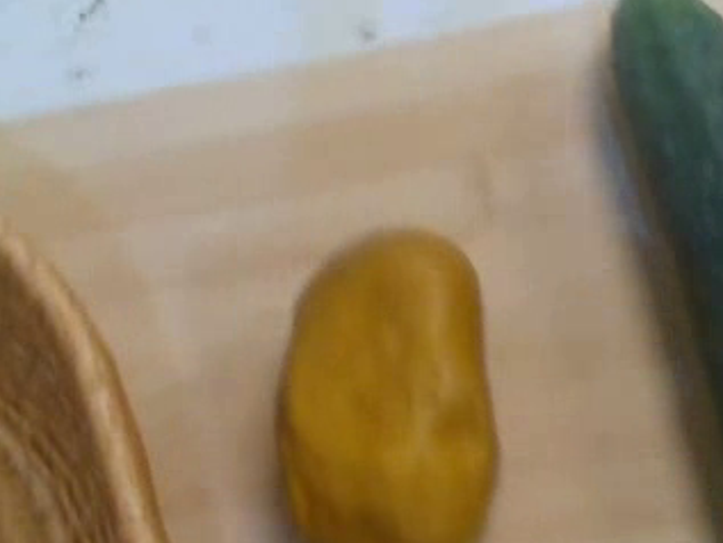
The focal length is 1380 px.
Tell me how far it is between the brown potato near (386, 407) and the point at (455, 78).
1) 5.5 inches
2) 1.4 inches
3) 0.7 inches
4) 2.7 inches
1
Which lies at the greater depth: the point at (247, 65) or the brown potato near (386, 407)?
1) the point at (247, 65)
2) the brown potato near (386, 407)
1
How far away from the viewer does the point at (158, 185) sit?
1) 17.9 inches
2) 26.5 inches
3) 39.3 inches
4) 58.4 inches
1
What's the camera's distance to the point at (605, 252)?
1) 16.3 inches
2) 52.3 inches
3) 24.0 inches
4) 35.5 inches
1
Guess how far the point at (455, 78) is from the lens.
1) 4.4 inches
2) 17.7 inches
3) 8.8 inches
2
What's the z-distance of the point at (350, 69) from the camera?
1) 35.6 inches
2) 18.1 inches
2
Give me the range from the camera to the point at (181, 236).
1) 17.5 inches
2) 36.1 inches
1
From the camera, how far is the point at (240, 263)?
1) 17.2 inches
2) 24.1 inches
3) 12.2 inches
1
